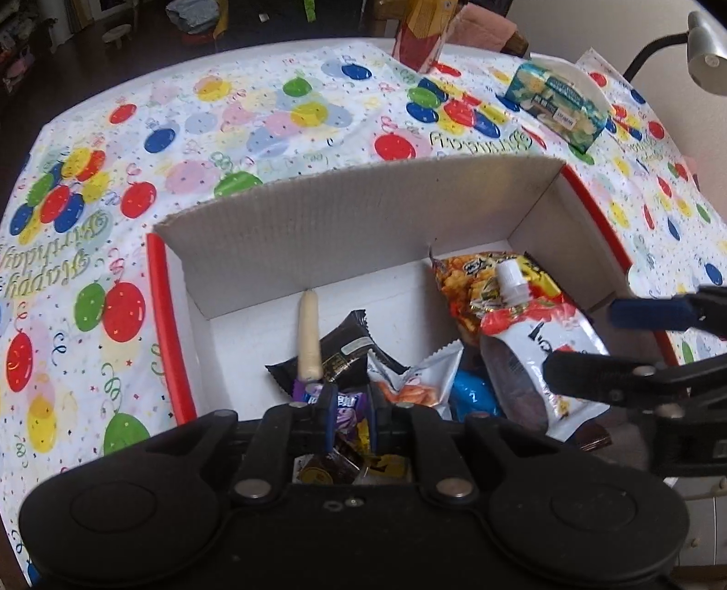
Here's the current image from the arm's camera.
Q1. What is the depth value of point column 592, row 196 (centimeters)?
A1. 20.4 centimeters.

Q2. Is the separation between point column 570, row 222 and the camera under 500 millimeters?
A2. Yep.

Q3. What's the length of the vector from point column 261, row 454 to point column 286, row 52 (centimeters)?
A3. 53.8 centimeters.

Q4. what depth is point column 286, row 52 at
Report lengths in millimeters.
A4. 413 millimeters.

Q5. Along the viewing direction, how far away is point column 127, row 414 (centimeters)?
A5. 18.7 centimeters.

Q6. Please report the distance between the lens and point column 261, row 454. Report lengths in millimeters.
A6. 71 millimeters.

